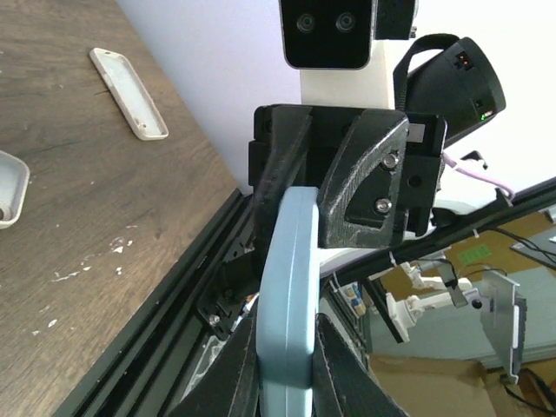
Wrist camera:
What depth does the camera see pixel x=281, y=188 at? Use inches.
I'd say 4.9in.

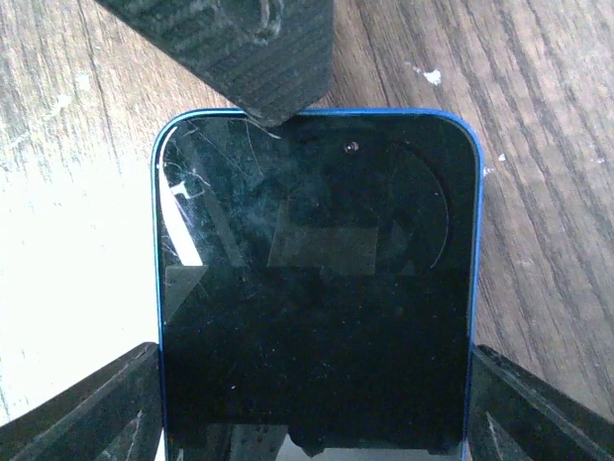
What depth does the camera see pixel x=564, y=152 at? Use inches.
I'd say 4.8in.

